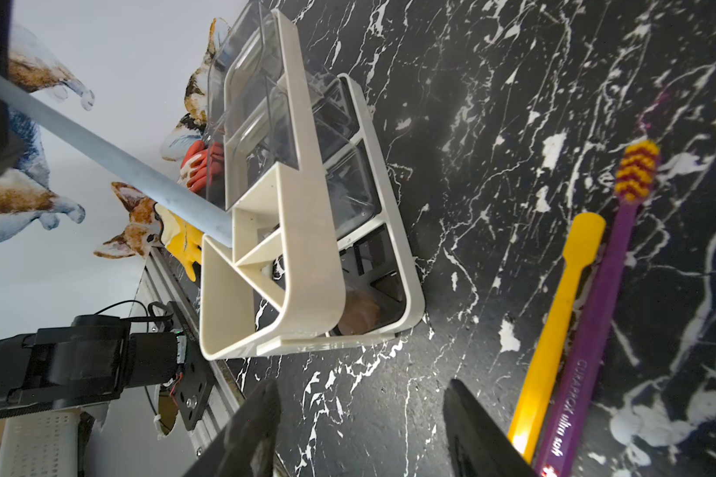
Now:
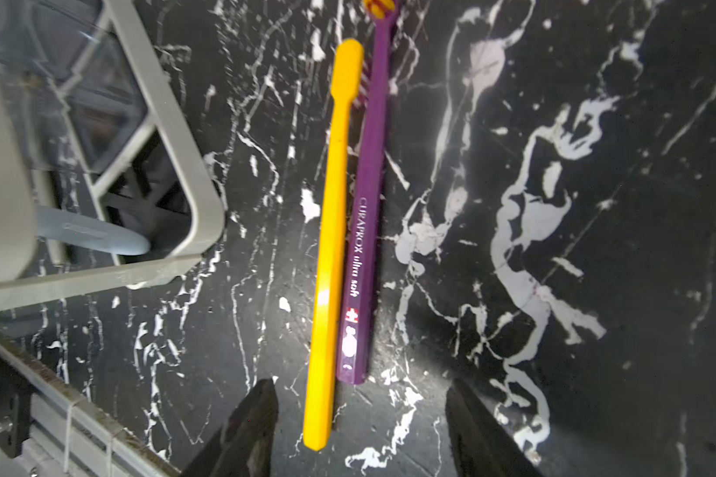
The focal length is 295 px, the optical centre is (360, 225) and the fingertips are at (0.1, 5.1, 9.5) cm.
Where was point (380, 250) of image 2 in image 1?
[589, 415]
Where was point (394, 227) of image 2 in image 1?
[612, 398]
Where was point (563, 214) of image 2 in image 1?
out of view
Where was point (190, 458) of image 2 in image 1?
out of view
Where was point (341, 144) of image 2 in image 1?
[568, 305]
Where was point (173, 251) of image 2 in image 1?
[379, 329]
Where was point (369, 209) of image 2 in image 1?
[587, 373]
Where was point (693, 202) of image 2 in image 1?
out of view
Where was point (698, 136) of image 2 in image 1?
out of view
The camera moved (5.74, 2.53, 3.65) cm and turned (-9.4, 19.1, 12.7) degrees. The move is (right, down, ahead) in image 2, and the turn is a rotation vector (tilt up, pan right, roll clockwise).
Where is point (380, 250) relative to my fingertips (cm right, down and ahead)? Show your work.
In image 1: (589, 415)
Lens distortion: small
Corrected for the turn = (589, 415) rotated by (9.4, -19.1, -12.7) degrees = (473, 296)
Shift in x = 473 − 380 = 93 px
Pixels from centre = 473 − 360 = 113 px
Depth = (focal length × move right − pixels from centre × move ahead) / shift = (295 × 5.74 − 113 × 3.65) / 93 = (1693.3 − 412.45) / 93 = 1280.85 / 93 = 13.8 cm
Right of the camera = (x − centre x) × depth / focal length = (380 − 360) × 13.8 / 295 = 0.9 cm
Down from the camera = (y − centre y) × depth / focal length = (250 − 225) × 13.8 / 295 = 1.2 cm
Offset = (right, down, depth) − fingertips = (0.9, 1.2, 13.8) − (0.1, 5.1, 9.5) = (0.8, -3.9, 4.3) cm
Between the fingers? no
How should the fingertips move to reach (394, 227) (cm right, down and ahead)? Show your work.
In image 1: (612, 398)
Lens distortion: small
Corrected for the turn = (612, 398) rotated by (9.4, -19.1, -12.7) degrees = (485, 278)
Shift in x = 485 − 394 = 91 px
Pixels from centre = 485 − 360 = 125 px
Depth = (focal length × move right − pixels from centre × move ahead) / shift = (295 × 5.74 − 125 × 3.65) / 91 = (1693.3 − 456.25) / 91 = 1237.05 / 91 = 13.6 cm
Right of the camera = (x − centre x) × depth / focal length = (394 − 360) × 13.6 / 295 = 1.6 cm
Down from the camera = (y − centre y) × depth / focal length = (227 − 225) × 13.6 / 295 = 0.1 cm
Offset = (right, down, depth) − fingertips = (1.6, 0.1, 13.6) − (0.1, 5.1, 9.5) = (1.5, -5.0, 4.1) cm
Between the fingers? no
